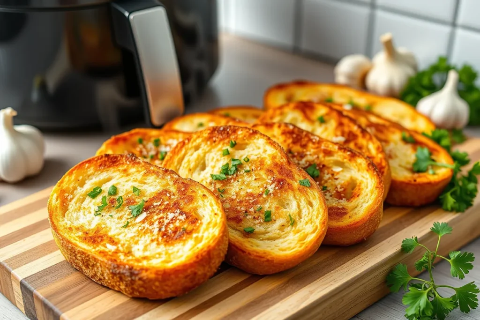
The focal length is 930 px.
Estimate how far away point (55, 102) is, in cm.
76.3
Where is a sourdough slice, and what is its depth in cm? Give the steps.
Position in the image: (137, 231)
Opposite edges: (50, 196), (224, 255)
Span in the image = √((224 − 50)² + (255 − 196)²) = 184 px
Actual span ≈ 12.0 cm
Distance = focal length × actual span / span in the image = 930 × 12.0 / 184 = 60.7 cm
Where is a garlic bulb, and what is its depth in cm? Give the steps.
Position in the image: (390, 69)
Opposite edges: (381, 95), (391, 34)
Span in the image = √((391 − 381)² + (95 − 34)²) = 62 px
Actual span ≈ 5.6 cm
Distance = focal length × actual span / span in the image = 930 × 5.6 / 62 = 84.0 cm
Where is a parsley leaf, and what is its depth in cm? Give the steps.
Position in the image: (399, 278)
Opposite edges: (392, 291), (406, 264)
Span in the image = √((406 − 392)² + (291 − 264)²) = 30 px
Actual span ≈ 2.0 cm
Distance = focal length × actual span / span in the image = 930 × 2.0 / 30 = 62.0 cm
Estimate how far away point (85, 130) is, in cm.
81.9
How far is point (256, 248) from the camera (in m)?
0.606
